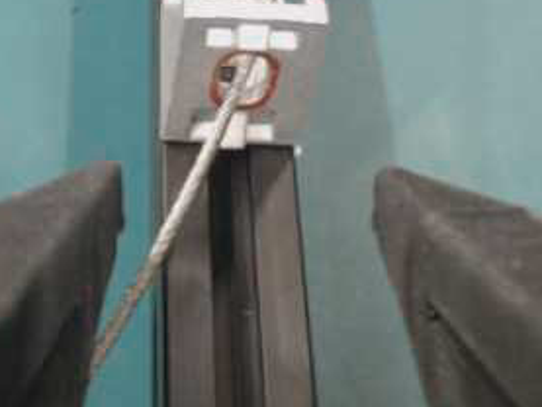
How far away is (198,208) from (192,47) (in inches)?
0.93

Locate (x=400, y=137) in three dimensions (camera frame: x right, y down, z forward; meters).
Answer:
(0.024, -0.012, 0.239)

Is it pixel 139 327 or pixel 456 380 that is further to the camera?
pixel 139 327

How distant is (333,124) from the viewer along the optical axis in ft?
0.782

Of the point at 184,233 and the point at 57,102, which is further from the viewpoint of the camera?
the point at 57,102

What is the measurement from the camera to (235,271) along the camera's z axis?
0.579 ft

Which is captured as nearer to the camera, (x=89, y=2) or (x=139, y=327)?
(x=139, y=327)

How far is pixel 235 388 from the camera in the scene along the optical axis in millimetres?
166

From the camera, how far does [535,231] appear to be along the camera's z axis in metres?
0.120

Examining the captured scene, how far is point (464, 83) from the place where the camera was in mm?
250

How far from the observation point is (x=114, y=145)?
22.7 centimetres

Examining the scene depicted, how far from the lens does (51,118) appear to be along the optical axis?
0.228 metres

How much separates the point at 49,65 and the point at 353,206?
6.2 cm

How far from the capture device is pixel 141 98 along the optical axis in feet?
0.768

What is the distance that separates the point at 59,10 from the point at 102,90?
0.021 metres

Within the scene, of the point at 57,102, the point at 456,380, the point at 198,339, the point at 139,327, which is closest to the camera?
the point at 456,380

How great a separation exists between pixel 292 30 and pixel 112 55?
82 mm

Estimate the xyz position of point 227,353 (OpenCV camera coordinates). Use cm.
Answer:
(-0.6, 2.0, 16.9)

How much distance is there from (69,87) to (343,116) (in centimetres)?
5.2

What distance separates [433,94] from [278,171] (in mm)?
73

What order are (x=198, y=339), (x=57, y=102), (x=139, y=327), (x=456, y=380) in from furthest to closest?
(x=57, y=102), (x=139, y=327), (x=198, y=339), (x=456, y=380)

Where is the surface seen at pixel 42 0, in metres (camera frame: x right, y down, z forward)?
(-0.044, -0.039, 0.244)

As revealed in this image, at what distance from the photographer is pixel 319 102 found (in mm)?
241
